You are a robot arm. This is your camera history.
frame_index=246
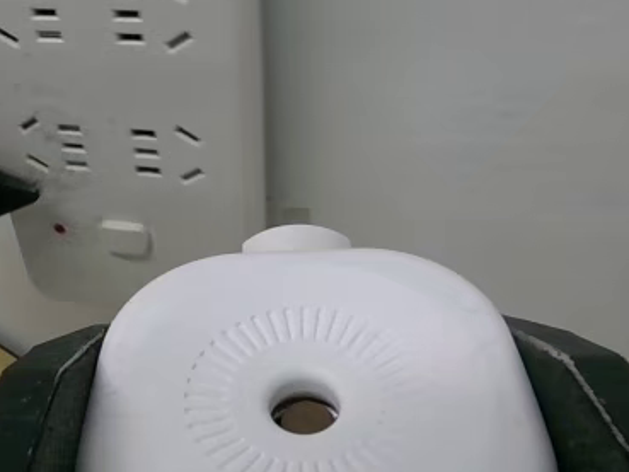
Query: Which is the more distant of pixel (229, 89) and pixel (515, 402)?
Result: pixel (229, 89)
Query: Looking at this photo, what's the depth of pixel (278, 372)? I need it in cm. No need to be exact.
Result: 9 centimeters
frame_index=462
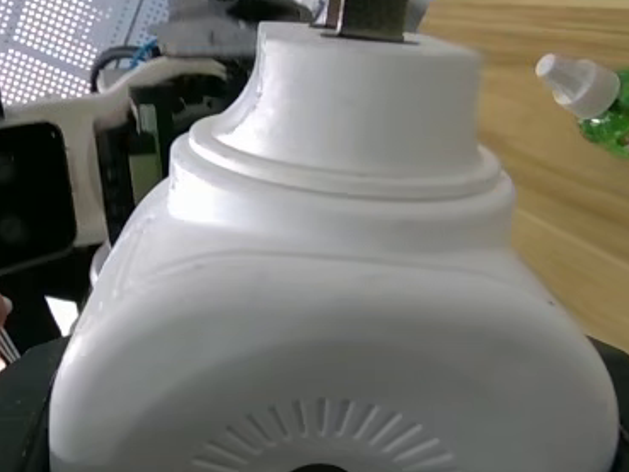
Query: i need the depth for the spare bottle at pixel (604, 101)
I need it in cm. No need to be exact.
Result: 38 centimeters
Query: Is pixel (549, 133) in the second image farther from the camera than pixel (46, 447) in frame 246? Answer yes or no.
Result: yes
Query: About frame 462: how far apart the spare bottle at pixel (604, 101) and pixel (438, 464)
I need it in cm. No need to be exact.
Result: 35 centimeters
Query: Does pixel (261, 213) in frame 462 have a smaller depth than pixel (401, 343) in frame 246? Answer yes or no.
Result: yes
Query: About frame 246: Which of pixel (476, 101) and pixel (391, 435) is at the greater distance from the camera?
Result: pixel (476, 101)
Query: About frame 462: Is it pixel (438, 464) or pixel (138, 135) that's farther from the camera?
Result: pixel (138, 135)
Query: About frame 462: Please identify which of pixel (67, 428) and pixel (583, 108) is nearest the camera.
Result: pixel (67, 428)
